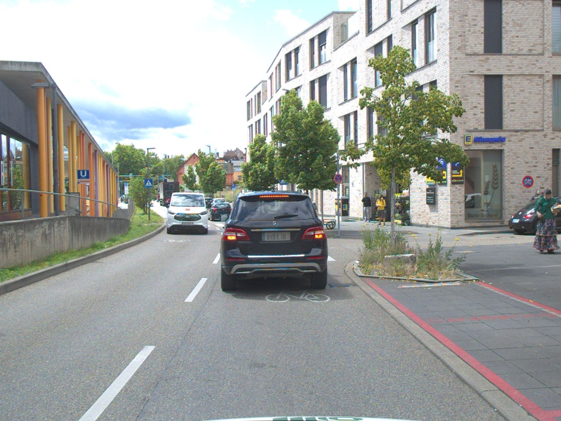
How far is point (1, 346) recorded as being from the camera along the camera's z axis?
6.09 metres

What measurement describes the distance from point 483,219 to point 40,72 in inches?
809

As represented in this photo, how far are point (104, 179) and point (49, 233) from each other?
2023 inches

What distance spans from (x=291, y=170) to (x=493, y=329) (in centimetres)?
2154

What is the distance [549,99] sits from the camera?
2680 centimetres

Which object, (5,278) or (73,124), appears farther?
(73,124)

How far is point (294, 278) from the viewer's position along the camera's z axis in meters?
9.88

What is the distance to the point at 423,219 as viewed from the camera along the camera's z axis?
2941cm

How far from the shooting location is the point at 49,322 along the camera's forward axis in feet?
23.9

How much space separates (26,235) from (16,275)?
2173 mm

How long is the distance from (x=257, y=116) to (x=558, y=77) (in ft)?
153

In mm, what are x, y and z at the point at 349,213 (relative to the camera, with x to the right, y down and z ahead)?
(4582, 207, 37334)

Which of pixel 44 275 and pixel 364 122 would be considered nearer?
pixel 44 275

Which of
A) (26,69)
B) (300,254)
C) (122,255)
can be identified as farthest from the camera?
(26,69)

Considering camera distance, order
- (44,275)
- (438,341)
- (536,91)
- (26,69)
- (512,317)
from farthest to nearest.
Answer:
(536,91) → (26,69) → (44,275) → (512,317) → (438,341)

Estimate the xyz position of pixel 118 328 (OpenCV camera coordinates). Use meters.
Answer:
(-1.99, 1.38, 6.98)

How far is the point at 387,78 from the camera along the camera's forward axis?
12802mm

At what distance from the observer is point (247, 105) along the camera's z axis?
77.7 meters

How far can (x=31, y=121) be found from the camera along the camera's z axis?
2501 cm

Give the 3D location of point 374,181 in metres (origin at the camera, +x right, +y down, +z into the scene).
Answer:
(6.19, -1.80, 37.01)

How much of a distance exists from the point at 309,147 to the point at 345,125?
1421 cm

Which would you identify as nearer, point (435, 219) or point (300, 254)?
point (300, 254)

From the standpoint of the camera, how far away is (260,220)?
9.46 metres
